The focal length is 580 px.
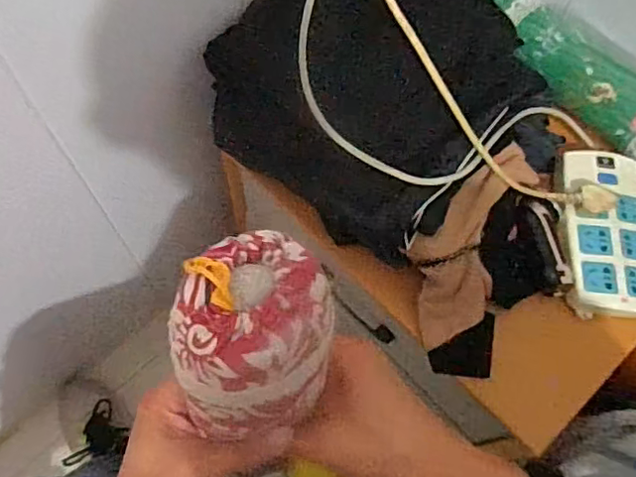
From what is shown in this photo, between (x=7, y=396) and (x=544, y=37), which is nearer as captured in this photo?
(x=544, y=37)

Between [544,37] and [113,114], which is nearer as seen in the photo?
[113,114]

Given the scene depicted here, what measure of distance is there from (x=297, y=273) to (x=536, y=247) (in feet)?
1.493

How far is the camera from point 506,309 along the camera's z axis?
648 millimetres

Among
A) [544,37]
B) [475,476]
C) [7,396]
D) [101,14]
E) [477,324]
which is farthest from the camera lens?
[7,396]

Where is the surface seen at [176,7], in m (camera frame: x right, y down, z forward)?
(-0.142, -0.231, 0.558)

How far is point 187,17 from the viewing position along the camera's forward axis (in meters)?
0.573

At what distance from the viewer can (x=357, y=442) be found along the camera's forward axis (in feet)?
1.251

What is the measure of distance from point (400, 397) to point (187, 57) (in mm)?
422

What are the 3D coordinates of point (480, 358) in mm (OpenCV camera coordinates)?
(163, 121, 617)

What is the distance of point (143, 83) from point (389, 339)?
0.426 m

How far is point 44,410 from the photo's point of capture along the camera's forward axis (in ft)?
3.267

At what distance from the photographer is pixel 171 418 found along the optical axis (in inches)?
15.03

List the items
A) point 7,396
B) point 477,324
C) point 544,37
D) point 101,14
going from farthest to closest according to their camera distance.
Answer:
point 7,396
point 544,37
point 477,324
point 101,14

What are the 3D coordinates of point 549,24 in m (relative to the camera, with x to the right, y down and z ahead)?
(0.280, -0.263, 0.729)

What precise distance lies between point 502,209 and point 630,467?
276 mm

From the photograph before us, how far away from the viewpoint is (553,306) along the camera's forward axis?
65.4 centimetres

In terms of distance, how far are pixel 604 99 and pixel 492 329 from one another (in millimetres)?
302

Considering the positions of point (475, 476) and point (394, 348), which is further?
point (394, 348)

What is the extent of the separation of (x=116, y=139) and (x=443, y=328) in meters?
0.421

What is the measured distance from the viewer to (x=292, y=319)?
0.264 m

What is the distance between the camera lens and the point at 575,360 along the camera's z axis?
64.0 centimetres

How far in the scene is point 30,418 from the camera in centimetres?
98.9
